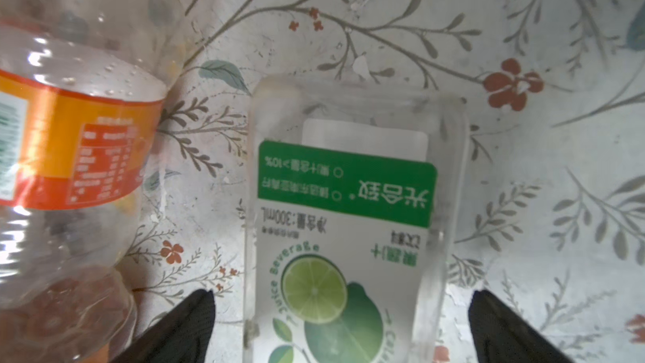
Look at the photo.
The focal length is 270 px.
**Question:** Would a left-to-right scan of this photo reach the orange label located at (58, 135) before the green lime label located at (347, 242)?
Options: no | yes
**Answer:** yes

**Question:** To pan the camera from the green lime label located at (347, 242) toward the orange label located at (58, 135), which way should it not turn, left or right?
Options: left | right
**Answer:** right

